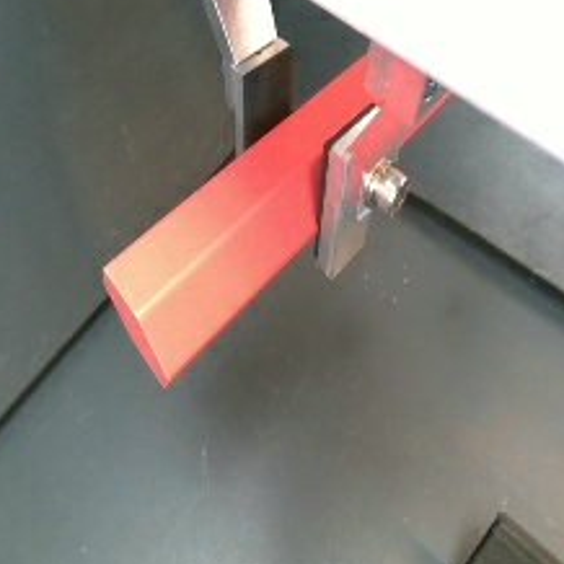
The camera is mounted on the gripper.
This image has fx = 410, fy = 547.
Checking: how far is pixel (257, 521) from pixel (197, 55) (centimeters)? Close to 21.0 cm.
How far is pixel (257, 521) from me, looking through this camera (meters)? 0.190 m from the camera.
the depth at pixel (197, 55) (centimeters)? Maybe 25.8 cm.
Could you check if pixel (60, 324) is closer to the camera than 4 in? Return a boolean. false
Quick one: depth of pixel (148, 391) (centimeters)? Approximately 21.5 cm.
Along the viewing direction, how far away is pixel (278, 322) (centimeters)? Depth: 23.3 cm.
